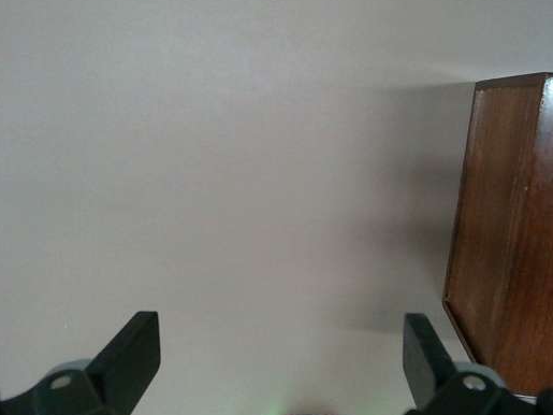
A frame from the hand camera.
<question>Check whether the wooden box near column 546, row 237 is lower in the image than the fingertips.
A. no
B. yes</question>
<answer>A</answer>
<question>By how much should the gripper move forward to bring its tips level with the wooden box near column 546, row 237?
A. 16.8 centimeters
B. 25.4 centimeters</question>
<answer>B</answer>
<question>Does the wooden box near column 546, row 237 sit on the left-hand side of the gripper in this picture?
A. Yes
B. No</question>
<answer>B</answer>
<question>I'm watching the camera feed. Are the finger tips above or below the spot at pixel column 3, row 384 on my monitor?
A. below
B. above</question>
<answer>B</answer>
